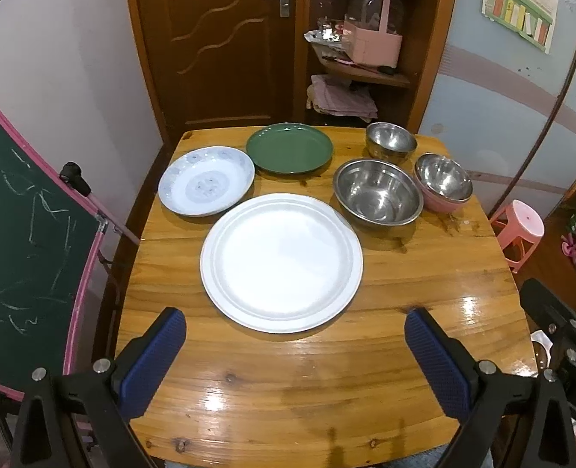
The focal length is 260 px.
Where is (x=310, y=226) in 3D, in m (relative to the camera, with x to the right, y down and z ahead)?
(0.036, -0.011, 0.414)

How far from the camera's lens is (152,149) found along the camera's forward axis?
1404 millimetres

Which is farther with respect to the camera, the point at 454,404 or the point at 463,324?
the point at 463,324

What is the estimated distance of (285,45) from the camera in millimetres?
1111

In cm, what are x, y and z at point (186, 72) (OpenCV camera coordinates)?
(-56.9, -90.1, 119.1)

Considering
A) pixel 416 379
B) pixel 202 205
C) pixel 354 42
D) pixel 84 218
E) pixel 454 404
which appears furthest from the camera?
pixel 354 42

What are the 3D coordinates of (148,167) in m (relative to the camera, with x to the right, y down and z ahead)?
(-0.837, -0.398, 1.383)

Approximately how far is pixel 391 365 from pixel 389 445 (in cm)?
11.1

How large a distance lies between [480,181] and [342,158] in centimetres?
101.4

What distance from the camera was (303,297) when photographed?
0.342 metres

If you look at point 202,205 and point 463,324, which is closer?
point 463,324

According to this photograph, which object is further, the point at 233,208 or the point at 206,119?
the point at 206,119

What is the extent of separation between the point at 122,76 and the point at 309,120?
110.2cm

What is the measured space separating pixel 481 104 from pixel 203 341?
1128 millimetres

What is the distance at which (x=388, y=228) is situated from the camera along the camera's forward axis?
417 millimetres

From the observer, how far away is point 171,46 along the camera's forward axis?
104.5 cm

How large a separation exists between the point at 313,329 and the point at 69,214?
607mm

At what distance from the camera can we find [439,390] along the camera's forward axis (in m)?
0.070

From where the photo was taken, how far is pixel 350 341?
0.311 meters

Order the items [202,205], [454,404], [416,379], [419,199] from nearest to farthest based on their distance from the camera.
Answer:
[454,404]
[416,379]
[419,199]
[202,205]

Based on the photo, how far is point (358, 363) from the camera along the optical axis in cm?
29.4

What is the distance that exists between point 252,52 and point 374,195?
1.170m

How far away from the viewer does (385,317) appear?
329 mm
